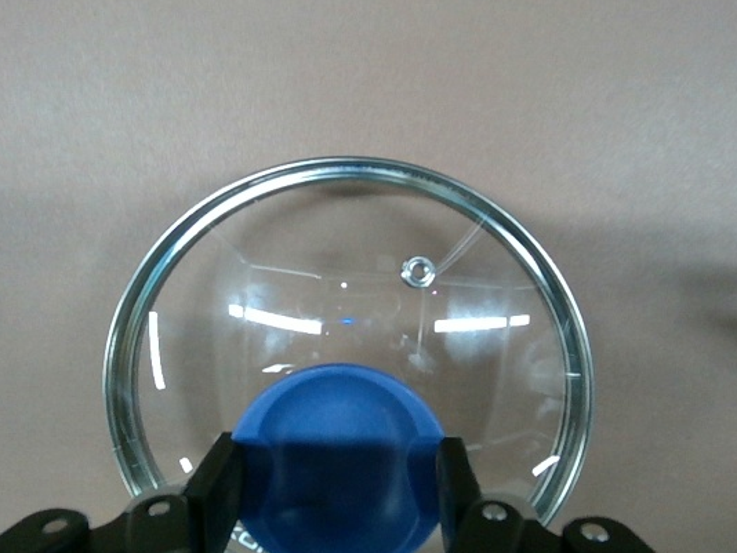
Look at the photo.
Query: Give the depth of the spot at (x=701, y=454) relative to the camera. In cm, please.
Result: About 24 centimeters
Query: Give me the direct distance from the lid at pixel (x=344, y=290) to the spot at (x=258, y=477). In cm, please.
Result: About 9 centimeters
Query: I want to know how far the spot at (x=258, y=477) is from the camera. In cm, please.
Result: About 15 centimeters
Query: Is the spot at (x=18, y=516) out past 10 centimeters from the camera?
Result: Yep
